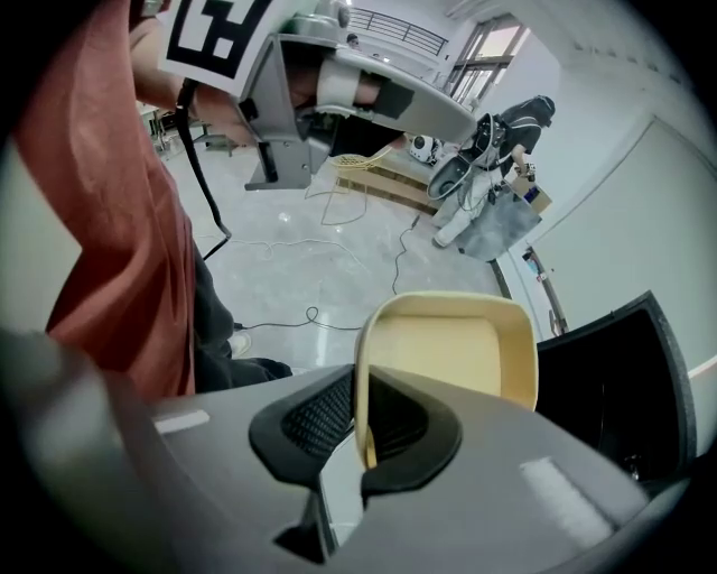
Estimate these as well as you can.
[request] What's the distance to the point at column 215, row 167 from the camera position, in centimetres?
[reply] 128.2 centimetres from the camera.
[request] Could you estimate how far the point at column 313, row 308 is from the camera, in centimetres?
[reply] I'd say 94.0 centimetres.
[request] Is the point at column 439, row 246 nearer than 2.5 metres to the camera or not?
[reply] Yes.
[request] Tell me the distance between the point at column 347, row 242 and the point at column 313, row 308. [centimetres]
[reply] ~56.7 centimetres
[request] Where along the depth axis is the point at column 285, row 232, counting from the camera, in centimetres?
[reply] Somewhere near 113.1 centimetres.
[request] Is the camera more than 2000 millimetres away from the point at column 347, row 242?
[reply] No.
